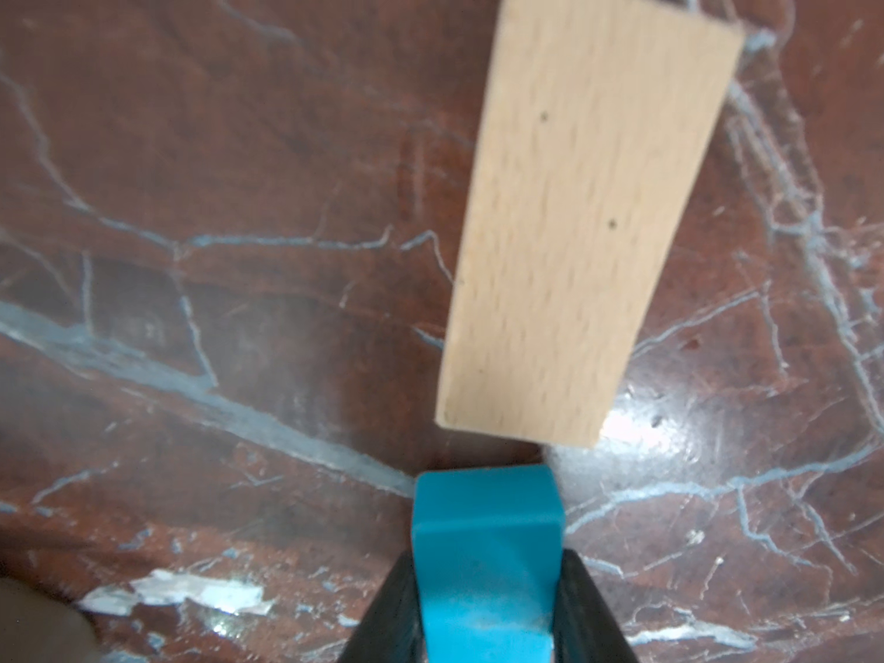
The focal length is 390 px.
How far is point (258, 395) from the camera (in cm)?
7.8
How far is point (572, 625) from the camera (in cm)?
7.3
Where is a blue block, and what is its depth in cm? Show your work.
Position in the image: (489, 516)
Endpoints: (418, 588), (558, 579)
Span in pixels = √((558 − 418)² + (588 − 579)²) = 140 px
True span ≈ 2.9 cm
Distance = focal length × true span ÷ span in pixels = 390 × 2.9 ÷ 140 = 8.1 cm
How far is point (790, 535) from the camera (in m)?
0.10
